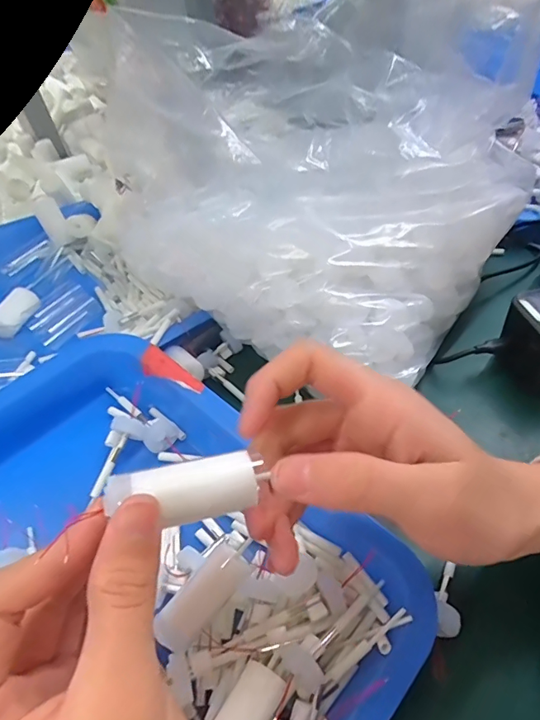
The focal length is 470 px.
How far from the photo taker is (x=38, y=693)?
0.144 m

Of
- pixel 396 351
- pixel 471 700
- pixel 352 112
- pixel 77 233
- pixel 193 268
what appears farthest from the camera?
pixel 77 233

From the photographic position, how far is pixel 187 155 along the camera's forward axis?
394 mm

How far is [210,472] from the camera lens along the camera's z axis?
0.156 meters

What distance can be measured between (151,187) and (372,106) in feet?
0.635

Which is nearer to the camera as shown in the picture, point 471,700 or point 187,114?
point 471,700

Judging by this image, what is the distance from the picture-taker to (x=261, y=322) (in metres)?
0.320

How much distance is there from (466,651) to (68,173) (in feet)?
1.968

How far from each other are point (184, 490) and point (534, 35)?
0.318 meters

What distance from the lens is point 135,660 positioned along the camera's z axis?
12.6 cm

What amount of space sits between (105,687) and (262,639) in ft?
0.343

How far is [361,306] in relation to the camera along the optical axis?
0.297 meters

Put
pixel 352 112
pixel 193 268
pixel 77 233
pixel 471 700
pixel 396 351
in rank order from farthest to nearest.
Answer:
1. pixel 77 233
2. pixel 352 112
3. pixel 193 268
4. pixel 396 351
5. pixel 471 700

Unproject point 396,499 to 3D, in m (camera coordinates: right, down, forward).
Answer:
(0.041, 0.044, 0.145)

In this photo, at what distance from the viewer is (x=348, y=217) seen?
1.046ft

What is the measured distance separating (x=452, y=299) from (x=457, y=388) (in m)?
0.063

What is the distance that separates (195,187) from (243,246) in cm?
11.5

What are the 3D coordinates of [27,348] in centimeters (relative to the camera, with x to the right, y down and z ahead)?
(-17.7, -0.7, 36.2)

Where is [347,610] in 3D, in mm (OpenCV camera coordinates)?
(36, 117, 210)

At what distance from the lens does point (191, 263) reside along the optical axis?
0.350 metres

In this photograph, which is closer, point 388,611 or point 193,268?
point 388,611

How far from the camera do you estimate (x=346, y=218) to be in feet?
1.046

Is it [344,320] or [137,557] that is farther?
[344,320]
